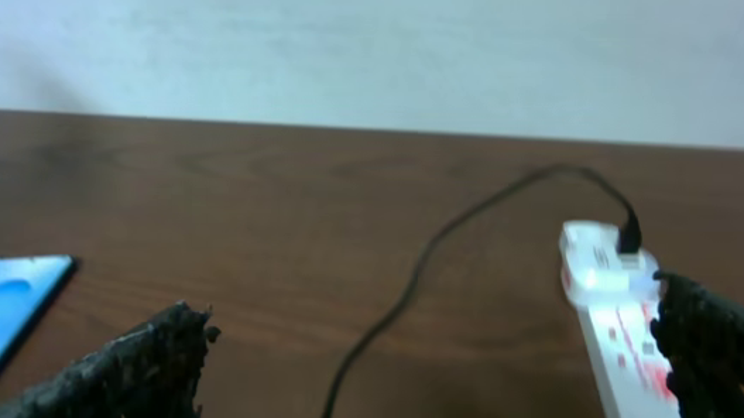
Q: Tell me whether the phone at (x=12, y=291) sits left of the fingers.
A. Yes
B. No
A: A. Yes
Q: What is the depth gap between the gripper fingertips and the phone at (x=12, y=291), along the approach direction only?
A. 10.7 centimetres
B. 23.0 centimetres
C. 49.3 centimetres
D. 5.0 centimetres
A: B. 23.0 centimetres
